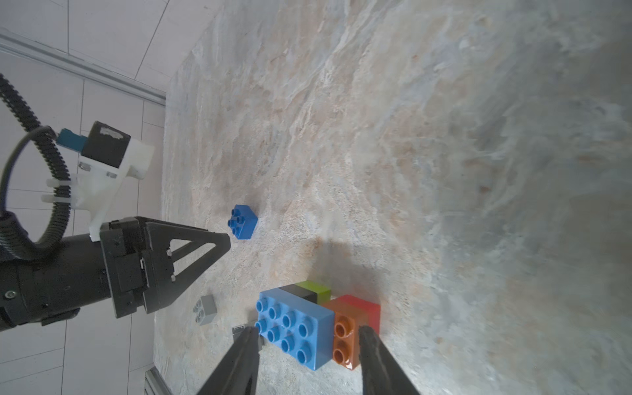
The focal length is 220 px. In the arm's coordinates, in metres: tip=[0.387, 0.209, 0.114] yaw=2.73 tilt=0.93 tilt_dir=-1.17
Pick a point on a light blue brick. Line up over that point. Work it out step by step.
Light blue brick: at (294, 325)
Going straight down, the gripper lands at: (400, 294)
Offset right in the picture ≈ -0.053 m
Offset up in the picture ≈ -0.019 m
Picture right, in the arm's axes = (cos(yaw), sin(yaw)) = (cos(2.73), sin(2.73)) = (-0.916, 0.400)
Picture up, in the arm's axes = (-sin(yaw), cos(yaw)) = (-0.400, -0.916)
Move = offset right * picture right + offset up * picture up = -0.053 * (-0.916, 0.400) + (-0.019) * (-0.400, -0.916) = (0.056, -0.004) m
New position = tip + move = (0.387, 0.209) + (0.056, -0.004) = (0.443, 0.205) m
Distance to move = sqrt(0.056^2 + (-0.004)^2) = 0.056 m
Lined up already (within 0.02 m)? 0.056 >= 0.02, so no
